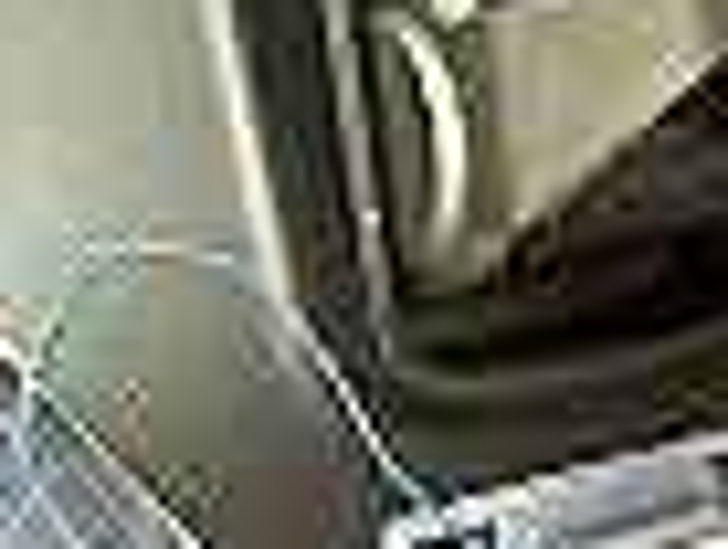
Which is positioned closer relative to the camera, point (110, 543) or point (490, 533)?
point (490, 533)

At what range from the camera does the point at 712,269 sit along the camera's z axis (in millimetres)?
494

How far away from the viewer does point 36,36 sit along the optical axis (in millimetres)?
370

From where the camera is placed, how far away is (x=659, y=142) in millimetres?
296

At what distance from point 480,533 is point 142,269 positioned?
0.190 metres

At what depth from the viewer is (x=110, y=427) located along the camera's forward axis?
37.2cm

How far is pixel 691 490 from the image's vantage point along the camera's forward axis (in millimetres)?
470

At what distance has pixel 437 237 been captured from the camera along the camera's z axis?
1.177 ft

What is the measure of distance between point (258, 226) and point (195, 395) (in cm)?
7.5

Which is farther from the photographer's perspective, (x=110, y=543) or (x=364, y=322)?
(x=110, y=543)

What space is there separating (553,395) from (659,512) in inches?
2.91

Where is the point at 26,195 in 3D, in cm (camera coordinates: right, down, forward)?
(-13.4, -3.2, 36.3)

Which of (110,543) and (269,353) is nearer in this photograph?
(269,353)

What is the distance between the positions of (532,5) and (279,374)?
0.177 metres

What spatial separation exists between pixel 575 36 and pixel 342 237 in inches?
5.04

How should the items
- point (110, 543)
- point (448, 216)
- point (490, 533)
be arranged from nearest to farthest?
point (448, 216)
point (490, 533)
point (110, 543)

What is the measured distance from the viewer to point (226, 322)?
0.391m

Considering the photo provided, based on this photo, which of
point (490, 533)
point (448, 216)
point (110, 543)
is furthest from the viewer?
point (110, 543)

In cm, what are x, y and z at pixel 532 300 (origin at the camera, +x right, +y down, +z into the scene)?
(8.0, 1.3, 48.7)

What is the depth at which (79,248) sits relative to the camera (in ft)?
1.211

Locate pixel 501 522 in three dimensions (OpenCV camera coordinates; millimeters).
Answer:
(59, 110, 434)

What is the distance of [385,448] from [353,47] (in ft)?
0.551

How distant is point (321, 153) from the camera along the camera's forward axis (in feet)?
1.271
